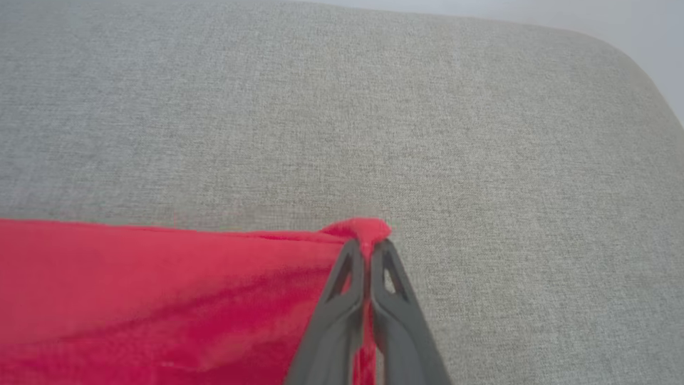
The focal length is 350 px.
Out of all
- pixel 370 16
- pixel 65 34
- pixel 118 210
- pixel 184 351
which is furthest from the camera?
pixel 370 16

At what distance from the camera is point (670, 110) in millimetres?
277

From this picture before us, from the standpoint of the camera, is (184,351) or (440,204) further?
(440,204)

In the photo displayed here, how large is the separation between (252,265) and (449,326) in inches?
3.53

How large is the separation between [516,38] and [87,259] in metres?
0.329

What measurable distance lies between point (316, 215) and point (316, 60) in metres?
0.119

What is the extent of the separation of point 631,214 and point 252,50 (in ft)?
0.846

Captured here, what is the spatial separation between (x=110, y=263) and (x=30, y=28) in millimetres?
191

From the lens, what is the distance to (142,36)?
24.2cm

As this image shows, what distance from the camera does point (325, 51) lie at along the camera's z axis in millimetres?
248

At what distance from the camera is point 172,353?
0.438ft

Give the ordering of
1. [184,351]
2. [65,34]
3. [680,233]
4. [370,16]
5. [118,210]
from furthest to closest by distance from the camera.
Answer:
[370,16]
[65,34]
[680,233]
[118,210]
[184,351]

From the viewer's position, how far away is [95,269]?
5.65 inches

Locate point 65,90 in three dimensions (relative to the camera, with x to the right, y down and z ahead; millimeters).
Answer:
(-149, -55, 208)

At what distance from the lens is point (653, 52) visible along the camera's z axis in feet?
1.503

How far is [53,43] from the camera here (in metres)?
0.233

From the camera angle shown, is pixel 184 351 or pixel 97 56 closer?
pixel 184 351

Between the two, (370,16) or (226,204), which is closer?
(226,204)

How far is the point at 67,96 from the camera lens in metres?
0.206

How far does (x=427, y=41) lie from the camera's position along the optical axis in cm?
27.1

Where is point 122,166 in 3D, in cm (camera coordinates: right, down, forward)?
(-10.5, -1.2, 18.1)

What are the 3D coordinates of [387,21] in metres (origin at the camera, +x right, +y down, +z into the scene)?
(0.037, -0.133, 0.288)

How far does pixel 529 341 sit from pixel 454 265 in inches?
1.92
